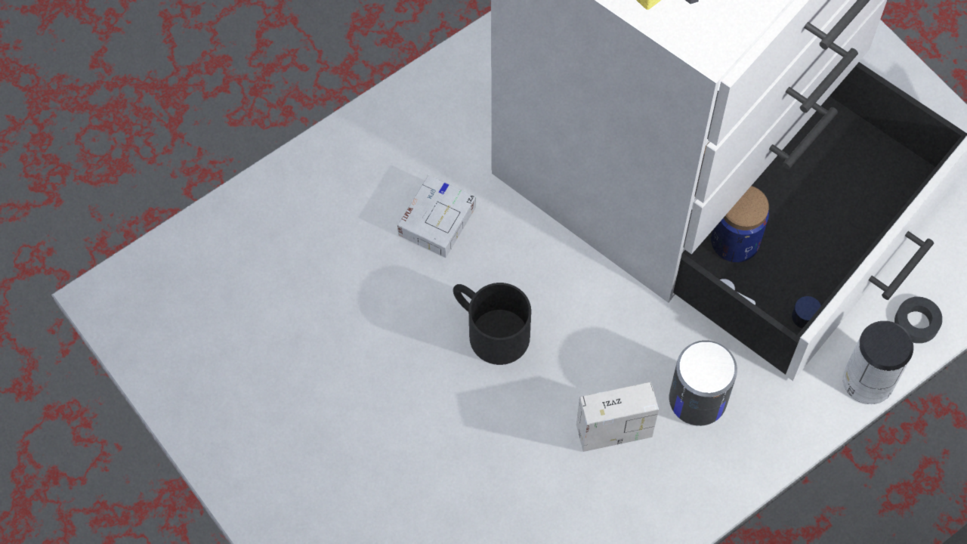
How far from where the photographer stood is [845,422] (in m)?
2.253

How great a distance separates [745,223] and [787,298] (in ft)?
0.450

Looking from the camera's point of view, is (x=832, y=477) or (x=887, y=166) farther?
(x=832, y=477)

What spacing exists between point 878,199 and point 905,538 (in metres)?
0.987

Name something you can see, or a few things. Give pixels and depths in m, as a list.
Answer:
- box [616,416]: 2.152 m
- jar [742,227]: 2.247 m

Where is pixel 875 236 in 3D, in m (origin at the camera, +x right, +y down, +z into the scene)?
(0.518, -0.046, 2.353)

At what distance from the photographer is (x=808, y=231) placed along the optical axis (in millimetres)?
2357

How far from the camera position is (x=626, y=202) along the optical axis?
2184mm

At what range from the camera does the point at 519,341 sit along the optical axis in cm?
224.2

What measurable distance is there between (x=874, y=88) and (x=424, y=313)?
66.5 cm

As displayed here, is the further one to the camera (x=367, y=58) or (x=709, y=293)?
(x=367, y=58)

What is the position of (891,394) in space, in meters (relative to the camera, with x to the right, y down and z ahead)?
(0.516, 0.154, 2.258)

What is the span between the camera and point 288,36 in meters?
3.605

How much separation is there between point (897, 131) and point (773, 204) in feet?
0.649

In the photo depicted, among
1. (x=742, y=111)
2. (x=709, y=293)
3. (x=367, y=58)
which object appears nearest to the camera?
(x=742, y=111)

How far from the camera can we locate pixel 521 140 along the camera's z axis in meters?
2.260

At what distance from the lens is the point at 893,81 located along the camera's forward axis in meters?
2.465

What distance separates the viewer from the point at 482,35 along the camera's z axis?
2501 mm
